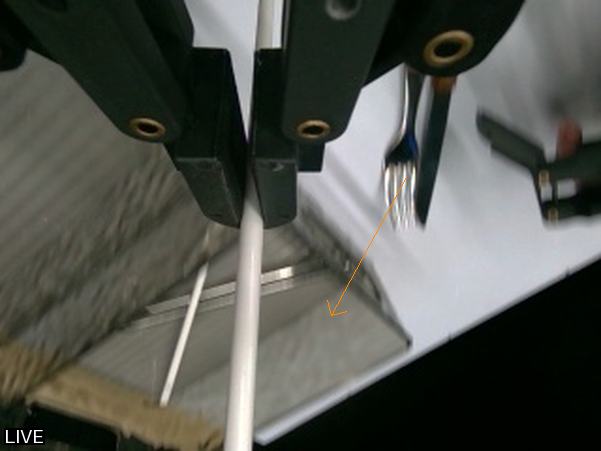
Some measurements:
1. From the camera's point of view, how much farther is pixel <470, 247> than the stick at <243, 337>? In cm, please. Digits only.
25.6
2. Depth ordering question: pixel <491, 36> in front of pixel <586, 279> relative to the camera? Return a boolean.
true
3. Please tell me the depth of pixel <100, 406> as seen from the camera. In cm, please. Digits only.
34.4
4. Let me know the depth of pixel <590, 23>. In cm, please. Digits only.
24.3
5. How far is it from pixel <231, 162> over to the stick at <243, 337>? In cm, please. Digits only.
3.7
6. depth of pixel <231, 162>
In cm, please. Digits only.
8.1
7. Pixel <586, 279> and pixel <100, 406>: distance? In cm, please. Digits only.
49.4
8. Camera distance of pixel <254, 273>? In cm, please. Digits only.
9.2
